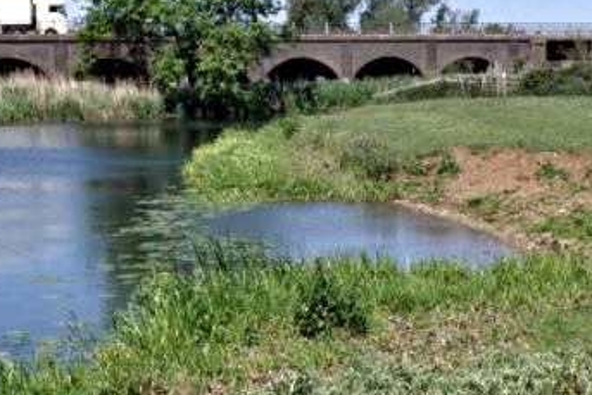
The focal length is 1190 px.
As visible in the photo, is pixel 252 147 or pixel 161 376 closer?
pixel 161 376

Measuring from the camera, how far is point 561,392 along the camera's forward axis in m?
7.77

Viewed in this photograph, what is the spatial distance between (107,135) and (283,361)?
4254 cm

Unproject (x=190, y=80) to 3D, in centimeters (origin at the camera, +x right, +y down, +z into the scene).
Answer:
(-618, -688, 6942)

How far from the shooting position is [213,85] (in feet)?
215

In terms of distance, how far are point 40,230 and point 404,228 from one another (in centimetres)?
664

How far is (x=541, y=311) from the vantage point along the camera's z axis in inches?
462

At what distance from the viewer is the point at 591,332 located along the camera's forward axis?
1051 centimetres

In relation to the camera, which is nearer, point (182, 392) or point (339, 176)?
point (182, 392)

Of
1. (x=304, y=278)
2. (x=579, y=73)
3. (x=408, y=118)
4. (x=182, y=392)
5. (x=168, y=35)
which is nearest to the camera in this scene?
(x=182, y=392)

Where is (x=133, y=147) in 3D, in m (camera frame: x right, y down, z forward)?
(-6.05, -1.87, 44.12)

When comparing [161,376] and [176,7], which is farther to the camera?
[176,7]

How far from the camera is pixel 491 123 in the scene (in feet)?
118

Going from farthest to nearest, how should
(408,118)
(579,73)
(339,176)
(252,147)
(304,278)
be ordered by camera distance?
1. (579,73)
2. (408,118)
3. (252,147)
4. (339,176)
5. (304,278)

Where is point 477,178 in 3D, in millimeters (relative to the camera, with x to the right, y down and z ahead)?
(3720, -396, 24724)

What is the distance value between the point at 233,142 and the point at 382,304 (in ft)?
75.0

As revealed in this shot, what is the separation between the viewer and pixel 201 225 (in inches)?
842

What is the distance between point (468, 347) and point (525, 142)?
17.0m

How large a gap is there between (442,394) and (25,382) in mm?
3563

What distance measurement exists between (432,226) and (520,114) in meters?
19.0

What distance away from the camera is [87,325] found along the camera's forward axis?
13216 mm

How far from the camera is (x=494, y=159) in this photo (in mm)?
25661

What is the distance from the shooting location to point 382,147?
2826 cm
